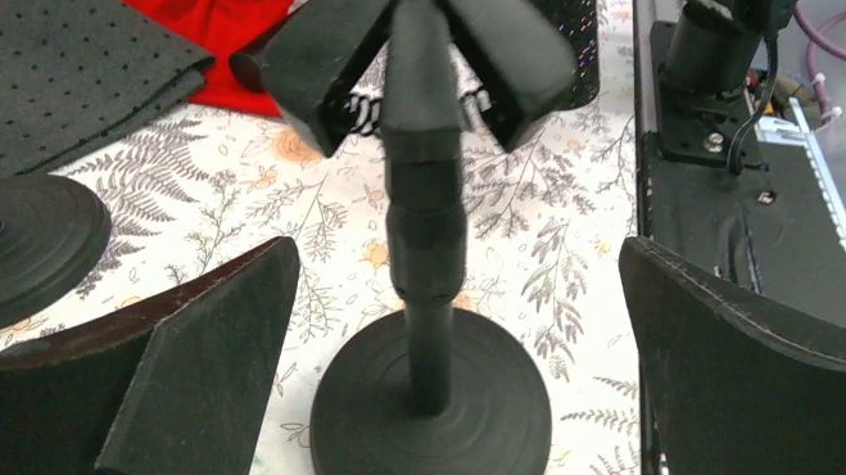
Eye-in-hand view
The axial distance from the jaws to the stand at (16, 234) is 3.4 in.
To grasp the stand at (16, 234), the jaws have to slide left.
